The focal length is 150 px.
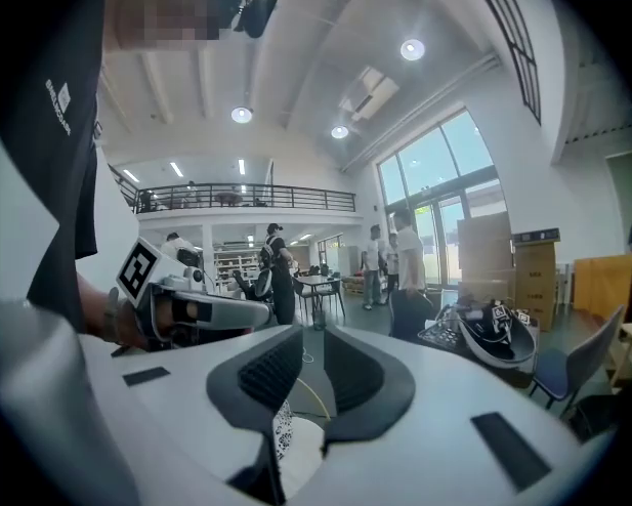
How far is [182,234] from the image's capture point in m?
4.265

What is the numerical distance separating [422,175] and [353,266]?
3962 mm

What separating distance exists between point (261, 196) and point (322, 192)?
2252 millimetres

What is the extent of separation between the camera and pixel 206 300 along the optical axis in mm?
140

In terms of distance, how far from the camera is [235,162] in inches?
191.58

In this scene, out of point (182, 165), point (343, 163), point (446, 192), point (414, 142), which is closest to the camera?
point (446, 192)

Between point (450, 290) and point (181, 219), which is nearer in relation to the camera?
point (450, 290)

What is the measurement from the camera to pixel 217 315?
141mm

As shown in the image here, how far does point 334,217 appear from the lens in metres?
5.647

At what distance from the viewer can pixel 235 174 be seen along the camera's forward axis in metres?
5.474

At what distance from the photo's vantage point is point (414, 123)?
3207mm

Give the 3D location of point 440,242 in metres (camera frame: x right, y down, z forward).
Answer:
(3.354, -0.283, 3.504)

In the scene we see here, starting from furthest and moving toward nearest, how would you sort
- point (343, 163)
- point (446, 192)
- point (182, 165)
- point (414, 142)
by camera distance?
point (343, 163), point (182, 165), point (414, 142), point (446, 192)

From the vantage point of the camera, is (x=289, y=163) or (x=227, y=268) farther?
(x=289, y=163)

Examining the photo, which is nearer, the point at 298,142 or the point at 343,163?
the point at 298,142

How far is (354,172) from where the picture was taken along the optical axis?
19.693ft

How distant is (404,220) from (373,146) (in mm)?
4628

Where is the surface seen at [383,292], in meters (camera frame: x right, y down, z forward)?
(1.622, 0.948, 3.491)

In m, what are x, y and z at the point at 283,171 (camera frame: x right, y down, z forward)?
(-1.198, -2.986, 5.220)

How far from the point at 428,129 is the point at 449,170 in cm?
139.4

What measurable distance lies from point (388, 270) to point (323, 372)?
2.518 metres

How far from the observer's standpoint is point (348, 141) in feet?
17.063

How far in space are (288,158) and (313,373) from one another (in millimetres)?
6172
